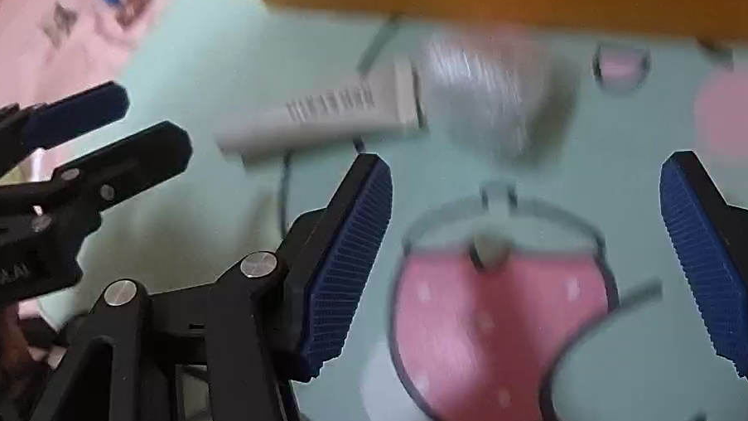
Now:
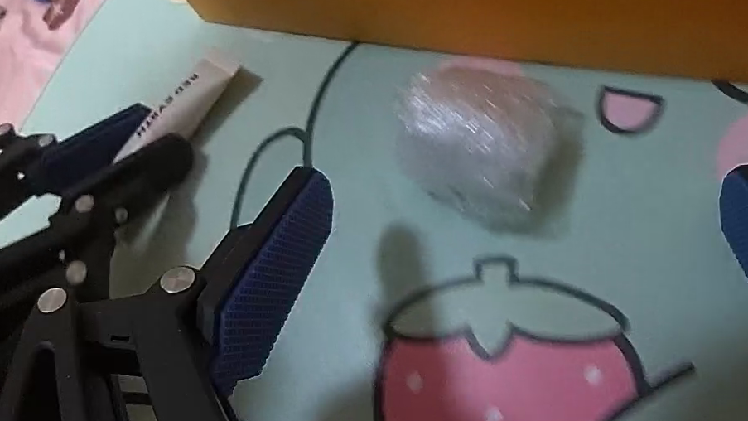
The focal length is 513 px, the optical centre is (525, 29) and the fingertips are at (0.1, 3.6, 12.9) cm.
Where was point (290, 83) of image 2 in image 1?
[340, 56]
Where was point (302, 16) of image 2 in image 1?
[351, 0]
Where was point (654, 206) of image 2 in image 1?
[635, 146]
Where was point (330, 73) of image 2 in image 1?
[372, 46]
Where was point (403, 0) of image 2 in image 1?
out of view
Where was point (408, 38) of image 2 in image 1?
[439, 12]
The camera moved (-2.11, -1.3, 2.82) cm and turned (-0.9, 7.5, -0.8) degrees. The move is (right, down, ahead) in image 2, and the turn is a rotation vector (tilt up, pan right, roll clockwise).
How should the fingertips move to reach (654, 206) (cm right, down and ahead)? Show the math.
In image 1: (635, 146)
Lens distortion: small
Corrected for the turn = (635, 146) rotated by (0.9, -7.5, 0.8) degrees = (565, 136)
Disparity in x = 565 - 654 = -89 px
Pixels from centre = 565 - 525 = 40 px
Depth = (focal length × move right - pixels from centre × move ahead) / disparity = (513 × (-2.11) - 40 × 2.82) / (-89) = (-1082.43 - 112.8) / (-89) = -1195.23 / (-89) = 13.4 cm
Right of the camera ≈ 3.6 cm
Down from the camera ≈ 4.9 cm
Offset = (right, down, depth) - fingertips = (3.6, 4.9, 13.4) - (0.1, 3.6, 12.9) = (3.5, 1.3, 0.5) cm
Between the fingers? maybe
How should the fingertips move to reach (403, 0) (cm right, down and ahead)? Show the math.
In image 1: out of view, so can't triangulate
Estimated depth ≈ 14.7 cm
Right of the camera = (x - centre x) × depth / focal length = (403 - 525) × 14.7 / 513 = -3.5 cm
Down from the camera = (y - centre y) × depth / focal length = (0 - 29) × 14.7 / 513 = -0.8 cm
Offset = (right, down, depth) - fingertips = (-3.5, -0.8, 14.7) - (0.1, 3.6, 12.9) = (-3.6, -4.4, 1.8) cm
Between the fingers? no
